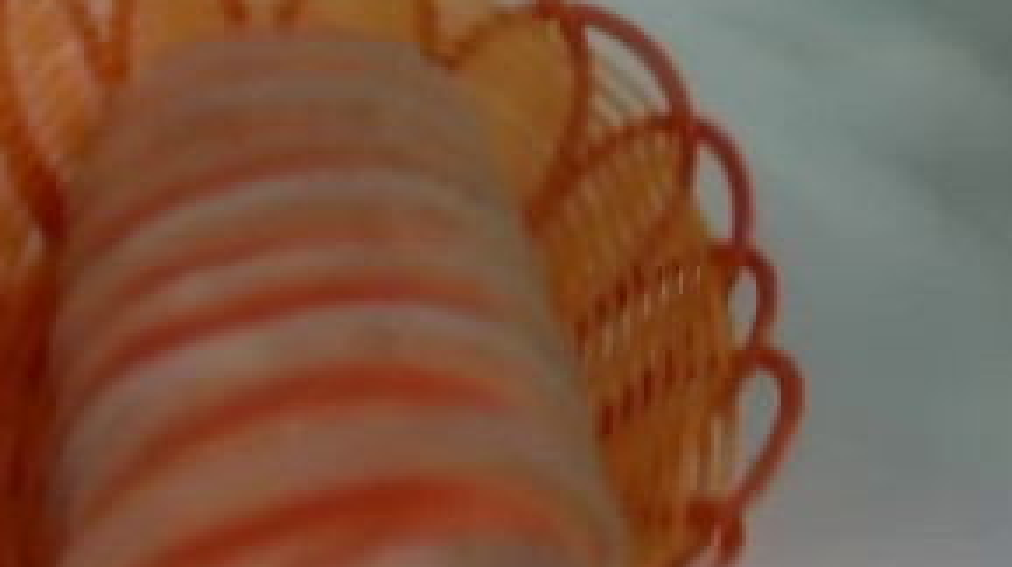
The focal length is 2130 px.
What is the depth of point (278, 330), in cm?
24.4
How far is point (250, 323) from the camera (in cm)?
24.6
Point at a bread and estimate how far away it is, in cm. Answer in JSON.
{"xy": [341, 512], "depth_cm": 22.2}
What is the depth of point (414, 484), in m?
0.227
